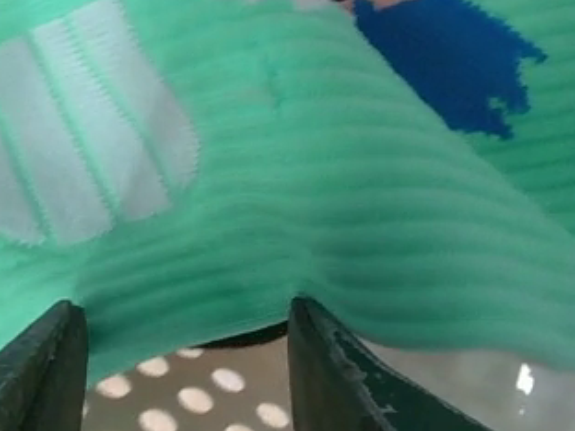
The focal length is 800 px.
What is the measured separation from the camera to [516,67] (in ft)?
0.482

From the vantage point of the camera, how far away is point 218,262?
142 mm

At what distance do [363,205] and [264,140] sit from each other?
0.065 ft

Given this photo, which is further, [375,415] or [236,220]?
[236,220]

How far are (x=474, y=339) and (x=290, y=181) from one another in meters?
0.040

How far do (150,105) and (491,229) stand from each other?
61 millimetres

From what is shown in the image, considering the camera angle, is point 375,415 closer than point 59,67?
Yes

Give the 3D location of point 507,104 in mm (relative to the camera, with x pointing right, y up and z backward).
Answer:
(39, 20, -148)

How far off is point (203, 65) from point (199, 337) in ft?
0.161

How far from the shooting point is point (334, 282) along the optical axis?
0.137m

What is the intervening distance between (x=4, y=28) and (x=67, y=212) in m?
0.036

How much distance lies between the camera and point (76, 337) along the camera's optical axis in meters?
0.118

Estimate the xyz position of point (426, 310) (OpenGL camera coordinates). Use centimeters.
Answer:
(2.2, -1.6, -13.4)

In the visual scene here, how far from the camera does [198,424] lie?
243mm

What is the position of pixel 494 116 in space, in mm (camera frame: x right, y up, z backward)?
(37, 18, -149)

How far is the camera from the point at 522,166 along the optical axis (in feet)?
0.488

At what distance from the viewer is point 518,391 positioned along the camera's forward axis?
197 millimetres

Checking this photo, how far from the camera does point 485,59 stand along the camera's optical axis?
0.485 ft

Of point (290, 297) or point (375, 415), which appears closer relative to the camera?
point (375, 415)

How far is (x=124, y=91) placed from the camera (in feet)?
0.456

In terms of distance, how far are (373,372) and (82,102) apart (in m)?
0.072
